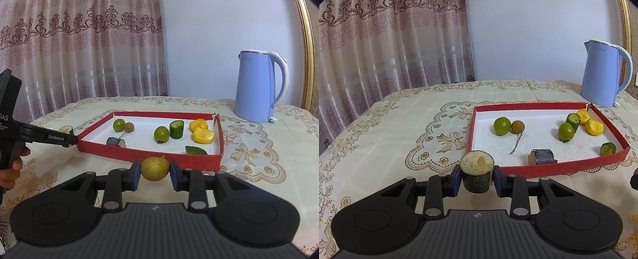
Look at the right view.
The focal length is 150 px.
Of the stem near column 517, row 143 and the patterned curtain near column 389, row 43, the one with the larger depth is the patterned curtain.
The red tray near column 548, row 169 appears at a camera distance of 18.7 cm.
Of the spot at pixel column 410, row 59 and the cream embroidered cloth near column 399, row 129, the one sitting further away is the spot at pixel column 410, row 59.
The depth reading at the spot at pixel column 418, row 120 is 39.2 cm.
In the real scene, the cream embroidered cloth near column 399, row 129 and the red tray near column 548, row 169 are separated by 35.7 cm, point to point.
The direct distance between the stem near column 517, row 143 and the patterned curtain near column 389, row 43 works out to 88.4 cm.
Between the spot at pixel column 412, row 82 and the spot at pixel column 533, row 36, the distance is 99.6 cm.
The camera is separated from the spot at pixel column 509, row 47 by 107.9 cm.
